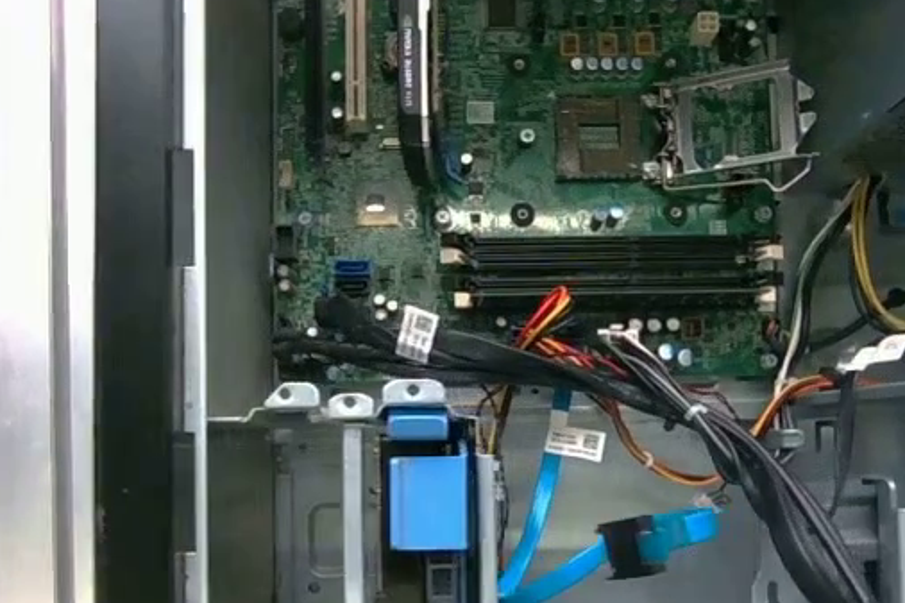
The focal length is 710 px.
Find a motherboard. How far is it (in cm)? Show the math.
Location: (501, 138)
Edge pixels: (274, 173), (777, 173)
Size in the image = 777 - 274 = 503 px
Real size ≈ 23.9 cm
Distance from the camera = focal length × real size / size in the image = 710 × 23.9 / 503 = 33.7 cm
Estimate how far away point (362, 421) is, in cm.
20.2
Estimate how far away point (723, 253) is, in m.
0.339
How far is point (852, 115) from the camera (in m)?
0.292
